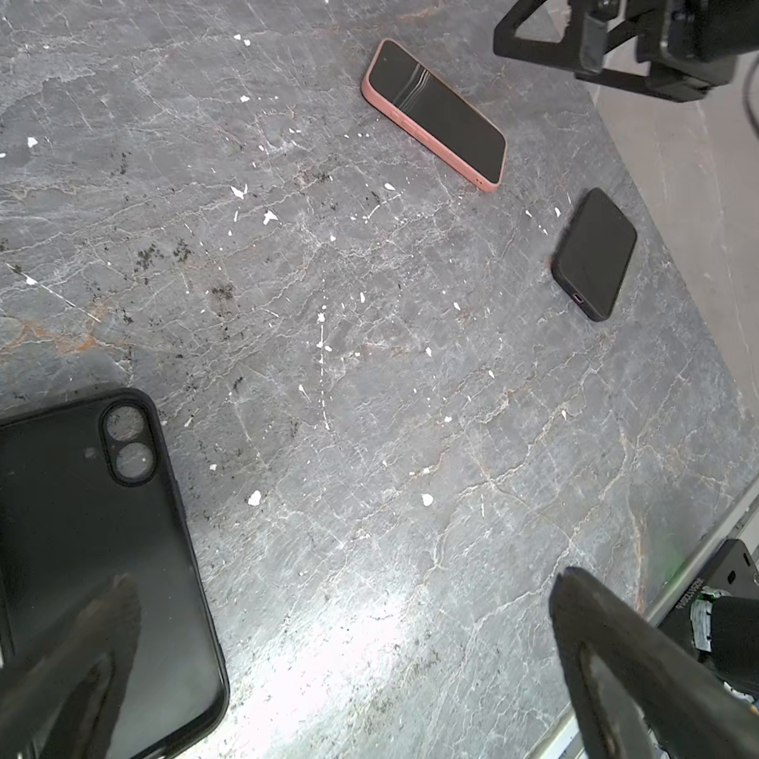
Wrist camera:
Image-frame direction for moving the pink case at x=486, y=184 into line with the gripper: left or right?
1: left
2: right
1
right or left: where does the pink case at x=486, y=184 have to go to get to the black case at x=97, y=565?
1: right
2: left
2
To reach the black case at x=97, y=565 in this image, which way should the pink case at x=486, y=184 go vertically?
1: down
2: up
1
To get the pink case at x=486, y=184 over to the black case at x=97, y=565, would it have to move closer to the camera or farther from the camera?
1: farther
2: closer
2
